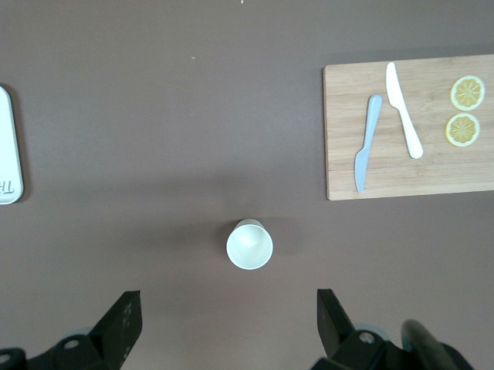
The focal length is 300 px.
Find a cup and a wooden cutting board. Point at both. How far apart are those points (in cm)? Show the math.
Cup: at (249, 243), depth ≈ 55.1 cm
Wooden cutting board: at (448, 169), depth ≈ 54.6 cm
Difference in the image plane ≈ 39.2 cm
Depth difference = 55.1 - 54.6 = 0.5 cm
Straight-line distance = √(difference in the image plane² + depth difference²) = √(39.2² + 0.5²) = 39.2 cm
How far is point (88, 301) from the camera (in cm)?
58.7
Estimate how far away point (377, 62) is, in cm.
52.2
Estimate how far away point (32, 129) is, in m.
0.543
